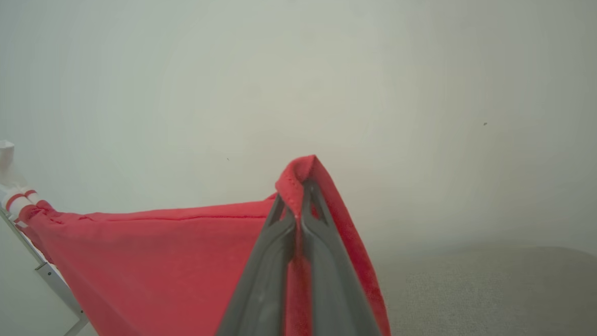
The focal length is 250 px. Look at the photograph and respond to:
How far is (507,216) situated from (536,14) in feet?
1.263

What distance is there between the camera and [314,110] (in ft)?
1.806

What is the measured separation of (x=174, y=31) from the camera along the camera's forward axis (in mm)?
581

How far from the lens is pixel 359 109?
524 millimetres

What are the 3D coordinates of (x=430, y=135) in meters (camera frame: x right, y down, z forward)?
(0.271, -0.067, 0.501)

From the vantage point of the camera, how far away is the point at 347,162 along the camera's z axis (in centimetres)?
56.8

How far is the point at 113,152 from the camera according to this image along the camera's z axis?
75.1 cm

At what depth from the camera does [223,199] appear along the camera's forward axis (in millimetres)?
698

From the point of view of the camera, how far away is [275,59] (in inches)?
21.24

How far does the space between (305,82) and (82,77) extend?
0.627 metres

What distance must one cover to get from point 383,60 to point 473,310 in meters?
0.453

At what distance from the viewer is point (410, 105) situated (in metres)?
0.494

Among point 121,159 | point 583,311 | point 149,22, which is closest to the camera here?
point 583,311

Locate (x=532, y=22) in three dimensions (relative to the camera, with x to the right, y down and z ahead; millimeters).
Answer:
(392, -246, 395)

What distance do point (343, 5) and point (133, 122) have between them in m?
0.604

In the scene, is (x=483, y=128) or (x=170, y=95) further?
(x=170, y=95)

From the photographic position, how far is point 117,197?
81.0 centimetres

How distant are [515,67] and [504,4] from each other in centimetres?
10.5

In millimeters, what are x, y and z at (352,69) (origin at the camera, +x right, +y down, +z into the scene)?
(108, -197, 503)

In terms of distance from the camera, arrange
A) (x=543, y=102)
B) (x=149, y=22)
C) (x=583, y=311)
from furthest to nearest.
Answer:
(x=149, y=22) > (x=543, y=102) > (x=583, y=311)

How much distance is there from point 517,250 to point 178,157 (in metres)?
0.861

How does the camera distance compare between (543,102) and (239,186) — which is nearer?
(543,102)

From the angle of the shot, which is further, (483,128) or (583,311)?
(483,128)
